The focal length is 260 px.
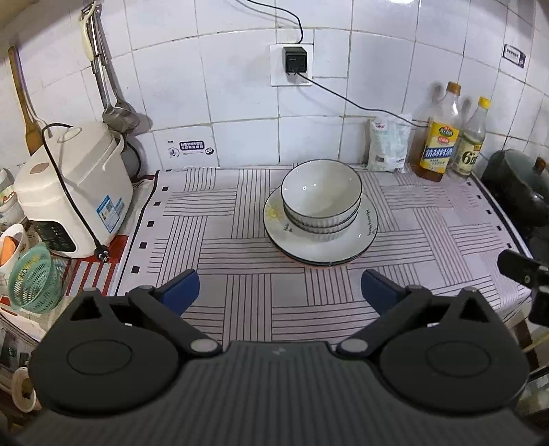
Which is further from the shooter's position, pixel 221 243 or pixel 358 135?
pixel 358 135

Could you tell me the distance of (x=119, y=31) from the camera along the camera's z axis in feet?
1.09

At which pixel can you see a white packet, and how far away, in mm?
(389,144), 532 mm

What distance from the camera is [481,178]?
65.7 centimetres

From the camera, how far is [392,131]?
522 millimetres

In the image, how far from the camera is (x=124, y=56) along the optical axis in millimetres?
376

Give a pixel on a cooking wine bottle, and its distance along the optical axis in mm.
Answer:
(439,137), 490 mm

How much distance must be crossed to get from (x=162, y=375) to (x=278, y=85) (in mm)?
533

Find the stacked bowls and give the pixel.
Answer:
(322, 201)

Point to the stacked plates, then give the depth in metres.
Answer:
[369, 223], 0.437 metres

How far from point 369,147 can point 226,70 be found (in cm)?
38.3

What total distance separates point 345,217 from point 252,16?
40.1cm

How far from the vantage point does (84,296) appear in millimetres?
73

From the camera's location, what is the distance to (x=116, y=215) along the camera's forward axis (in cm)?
44.5

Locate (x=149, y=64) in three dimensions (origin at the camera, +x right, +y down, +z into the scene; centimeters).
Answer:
(-26.3, -31.9, 40.3)

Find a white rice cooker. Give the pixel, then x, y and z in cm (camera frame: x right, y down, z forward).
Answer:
(74, 189), at (-33.1, -5.2, 31.8)

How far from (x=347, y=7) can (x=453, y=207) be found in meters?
0.50

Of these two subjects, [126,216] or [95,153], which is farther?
[126,216]

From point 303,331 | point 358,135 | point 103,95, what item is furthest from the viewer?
point 358,135

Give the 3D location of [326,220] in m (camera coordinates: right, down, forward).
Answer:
(0.072, -0.002, 0.375)

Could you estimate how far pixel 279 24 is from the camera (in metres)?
0.38

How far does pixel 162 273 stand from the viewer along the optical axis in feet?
1.37

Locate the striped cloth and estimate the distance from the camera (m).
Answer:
[220,220], 0.500 m
